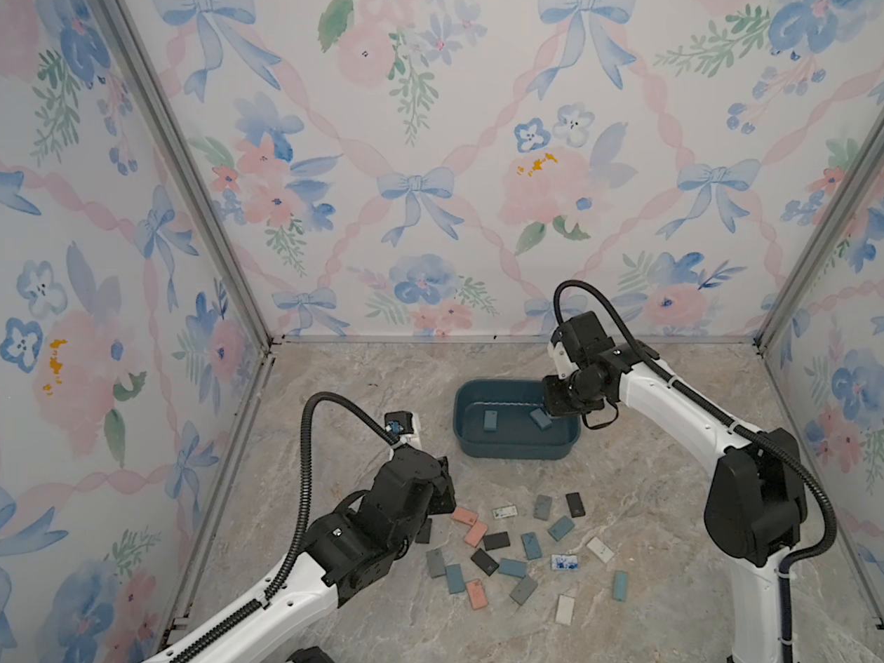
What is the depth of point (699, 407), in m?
0.61
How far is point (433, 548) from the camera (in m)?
0.91
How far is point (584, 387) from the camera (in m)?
0.79
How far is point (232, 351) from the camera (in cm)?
114.7
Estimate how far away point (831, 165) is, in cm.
94.3
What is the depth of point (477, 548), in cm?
90.8
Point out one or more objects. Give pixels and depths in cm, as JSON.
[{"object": "black eraser", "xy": [574, 501], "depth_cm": 96.5}, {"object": "black eraser", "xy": [482, 559], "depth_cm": 89.9}, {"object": "teal plastic storage box", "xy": [494, 419], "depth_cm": 107.4}, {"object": "blue eraser", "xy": [533, 551], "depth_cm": 90.4}, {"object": "grey eraser", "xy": [436, 558], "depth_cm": 90.0}, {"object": "teal eraser", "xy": [455, 574], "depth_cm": 88.5}]
